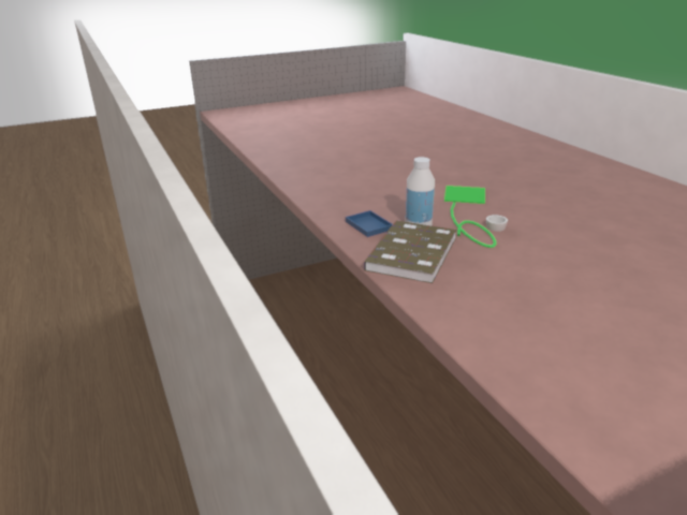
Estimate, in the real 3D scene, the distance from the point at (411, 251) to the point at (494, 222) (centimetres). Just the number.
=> 21.2
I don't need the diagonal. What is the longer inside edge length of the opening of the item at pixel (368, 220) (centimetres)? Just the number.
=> 8.1
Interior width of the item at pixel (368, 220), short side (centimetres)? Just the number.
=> 5.9
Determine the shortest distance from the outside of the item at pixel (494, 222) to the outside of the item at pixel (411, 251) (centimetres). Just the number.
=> 8.0
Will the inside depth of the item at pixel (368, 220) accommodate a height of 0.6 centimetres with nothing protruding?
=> yes
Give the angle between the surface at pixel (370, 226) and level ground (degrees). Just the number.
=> 7
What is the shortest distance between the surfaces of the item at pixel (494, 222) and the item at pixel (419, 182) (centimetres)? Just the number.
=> 10.7
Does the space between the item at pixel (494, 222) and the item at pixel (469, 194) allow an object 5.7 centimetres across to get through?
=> yes
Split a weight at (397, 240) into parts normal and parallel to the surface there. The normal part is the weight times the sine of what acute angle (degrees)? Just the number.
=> 90
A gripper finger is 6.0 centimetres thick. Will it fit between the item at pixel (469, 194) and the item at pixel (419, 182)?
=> yes
